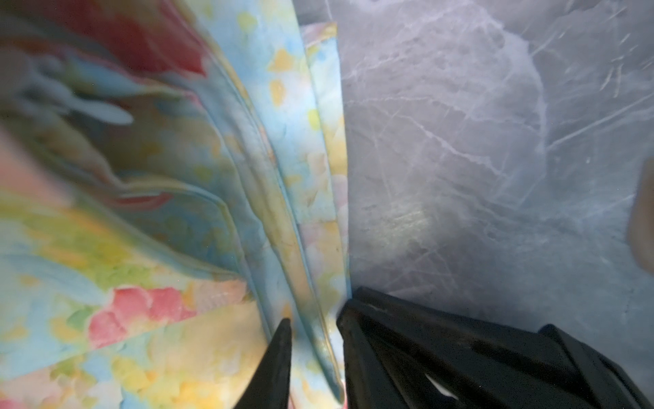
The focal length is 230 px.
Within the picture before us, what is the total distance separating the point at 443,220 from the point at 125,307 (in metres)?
0.134

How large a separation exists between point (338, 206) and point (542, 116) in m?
0.102

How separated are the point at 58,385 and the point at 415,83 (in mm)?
184

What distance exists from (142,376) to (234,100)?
0.351ft

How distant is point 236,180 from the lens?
0.298 feet

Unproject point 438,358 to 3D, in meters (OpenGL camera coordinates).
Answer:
(0.040, -0.050, -0.077)

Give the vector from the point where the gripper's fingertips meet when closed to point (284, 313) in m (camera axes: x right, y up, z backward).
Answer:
(-0.015, 0.005, -0.006)

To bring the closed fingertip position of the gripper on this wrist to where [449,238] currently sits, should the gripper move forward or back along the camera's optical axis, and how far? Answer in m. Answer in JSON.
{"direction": "forward", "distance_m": 0.020}

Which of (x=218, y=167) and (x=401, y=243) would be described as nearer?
(x=218, y=167)

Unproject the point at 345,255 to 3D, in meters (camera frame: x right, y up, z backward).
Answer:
(0.012, -0.023, -0.104)

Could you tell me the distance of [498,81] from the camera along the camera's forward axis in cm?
10.3

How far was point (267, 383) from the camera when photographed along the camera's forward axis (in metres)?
0.063

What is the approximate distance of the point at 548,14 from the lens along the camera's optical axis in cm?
9.9

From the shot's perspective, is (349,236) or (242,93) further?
(349,236)

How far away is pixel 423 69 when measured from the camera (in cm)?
10.2

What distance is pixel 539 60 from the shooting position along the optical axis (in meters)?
0.101

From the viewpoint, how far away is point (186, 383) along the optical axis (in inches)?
3.73

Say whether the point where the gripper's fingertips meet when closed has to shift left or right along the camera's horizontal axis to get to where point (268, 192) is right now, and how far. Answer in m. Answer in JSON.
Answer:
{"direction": "left", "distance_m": 0.019}

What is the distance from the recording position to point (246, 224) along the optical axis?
93mm

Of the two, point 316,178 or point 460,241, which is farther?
point 460,241

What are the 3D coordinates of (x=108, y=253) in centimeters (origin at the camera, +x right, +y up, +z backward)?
(-6.6, -1.5, -7.2)

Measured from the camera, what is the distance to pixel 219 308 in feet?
0.295

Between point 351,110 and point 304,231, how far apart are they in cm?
5.6

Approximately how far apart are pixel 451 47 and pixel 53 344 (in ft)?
0.595

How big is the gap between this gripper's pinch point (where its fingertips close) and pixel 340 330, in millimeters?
16
